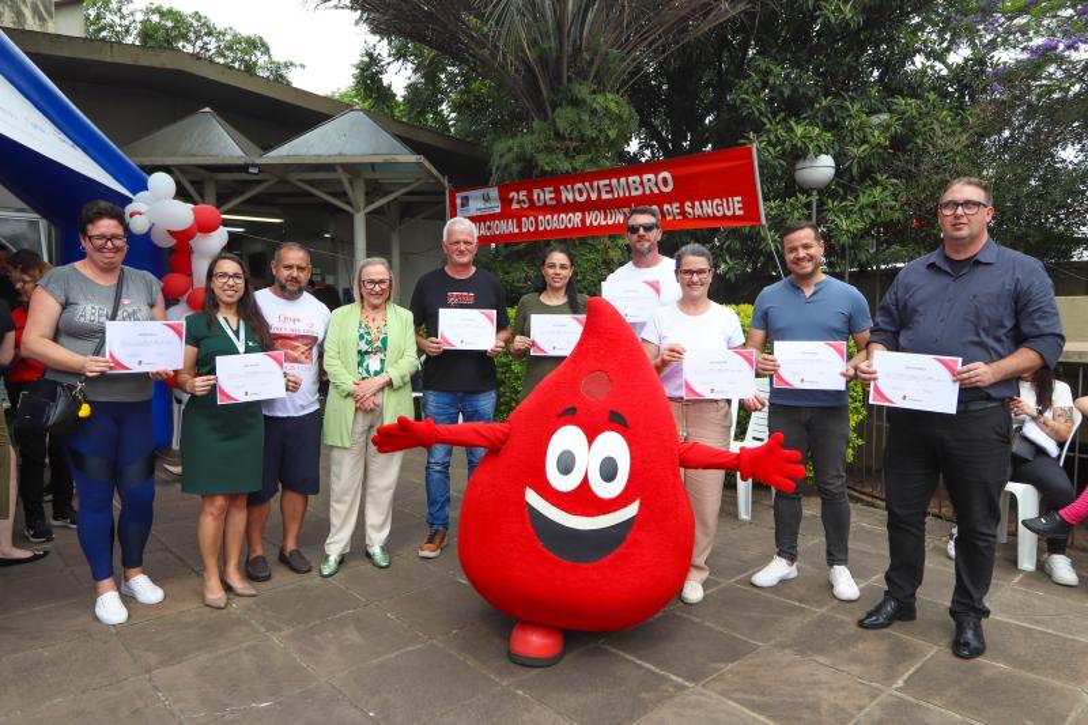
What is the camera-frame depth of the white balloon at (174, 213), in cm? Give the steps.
Edge pixels: (149, 215), (193, 215)
Physical span across the line of sight ≈ 29.0 cm
Span in pixels = 193 − 149 = 44 px
Focal length ≈ 700 px
Depth = focal length × physical span / span in pixels = 700 × 29.0 / 44 = 461.4 cm
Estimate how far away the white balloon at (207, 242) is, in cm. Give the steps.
Edge pixels: (191, 250), (228, 238)
Physical span across the line of sight ≈ 28.0 cm
Span in pixels = √((228 − 191)² + (250 − 238)²) = 39 px
Depth = focal length × physical span / span in pixels = 700 × 28.0 / 39 = 502.6 cm
